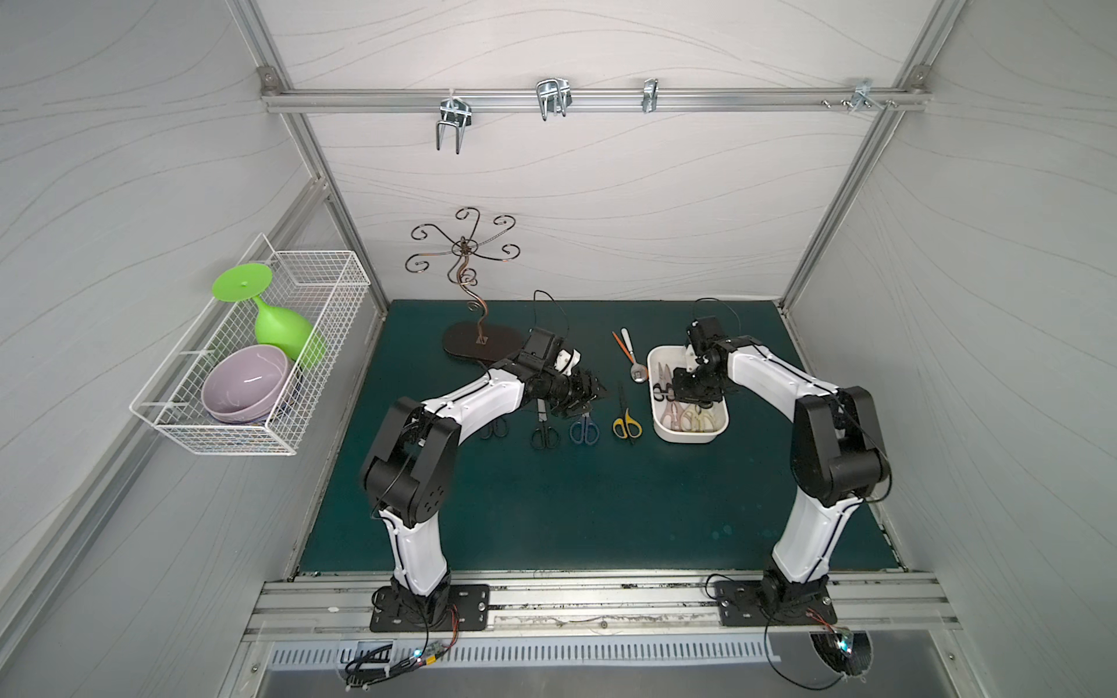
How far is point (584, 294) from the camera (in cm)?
119.6
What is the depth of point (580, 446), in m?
0.96
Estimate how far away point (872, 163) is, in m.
0.92
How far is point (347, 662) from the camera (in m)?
0.70
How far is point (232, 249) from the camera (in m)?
0.71
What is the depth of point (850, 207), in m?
1.00
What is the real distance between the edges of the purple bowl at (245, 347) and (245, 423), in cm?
12.1
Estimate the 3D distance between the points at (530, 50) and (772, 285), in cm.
87.4
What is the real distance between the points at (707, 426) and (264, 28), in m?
1.15
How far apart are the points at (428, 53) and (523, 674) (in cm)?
109.6
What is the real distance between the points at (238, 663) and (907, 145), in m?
1.55
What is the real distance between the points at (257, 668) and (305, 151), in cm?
95.6
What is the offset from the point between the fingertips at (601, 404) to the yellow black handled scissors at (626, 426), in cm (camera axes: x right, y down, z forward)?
6.3, 6.2, 8.0
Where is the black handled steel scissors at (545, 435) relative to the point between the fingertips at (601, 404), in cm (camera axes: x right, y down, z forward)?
-12.1, 8.0, 6.3
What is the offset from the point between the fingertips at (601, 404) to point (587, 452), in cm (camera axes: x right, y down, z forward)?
-2.8, 11.5, 5.5
